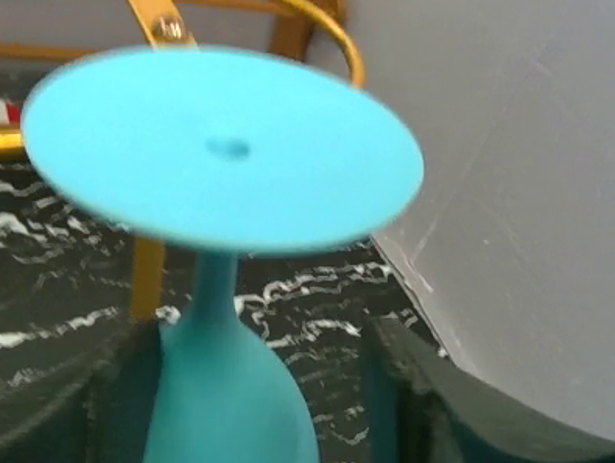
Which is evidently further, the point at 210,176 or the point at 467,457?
the point at 210,176

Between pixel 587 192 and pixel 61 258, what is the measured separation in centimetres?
42.4

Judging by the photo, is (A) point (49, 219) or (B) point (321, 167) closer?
(B) point (321, 167)

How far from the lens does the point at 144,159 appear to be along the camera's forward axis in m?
0.10

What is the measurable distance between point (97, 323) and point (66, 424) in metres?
0.42

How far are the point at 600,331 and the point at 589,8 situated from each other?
0.23 metres

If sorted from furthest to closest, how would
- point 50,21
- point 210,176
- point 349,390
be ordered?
point 50,21, point 349,390, point 210,176

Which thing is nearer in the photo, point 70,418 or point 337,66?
point 70,418

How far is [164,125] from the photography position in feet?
0.36

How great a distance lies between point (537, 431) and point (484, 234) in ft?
1.57

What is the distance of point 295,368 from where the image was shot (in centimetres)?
49.7

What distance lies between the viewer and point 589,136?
1.457ft

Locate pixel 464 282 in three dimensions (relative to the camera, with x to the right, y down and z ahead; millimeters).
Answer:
(144, 47, 562)

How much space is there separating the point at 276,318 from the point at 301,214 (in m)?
0.44

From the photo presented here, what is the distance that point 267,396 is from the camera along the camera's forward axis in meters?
0.14

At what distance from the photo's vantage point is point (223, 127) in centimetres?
11.4

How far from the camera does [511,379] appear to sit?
51.4cm

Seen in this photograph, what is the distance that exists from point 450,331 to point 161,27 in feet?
1.54

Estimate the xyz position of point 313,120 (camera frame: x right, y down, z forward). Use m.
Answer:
(0.001, -0.022, 0.122)

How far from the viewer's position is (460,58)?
551mm

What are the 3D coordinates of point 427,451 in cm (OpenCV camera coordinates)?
(1.8, 3.3, 9.2)

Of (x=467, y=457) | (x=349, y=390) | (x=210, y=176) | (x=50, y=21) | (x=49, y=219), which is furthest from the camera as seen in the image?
(x=50, y=21)

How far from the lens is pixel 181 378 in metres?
0.13
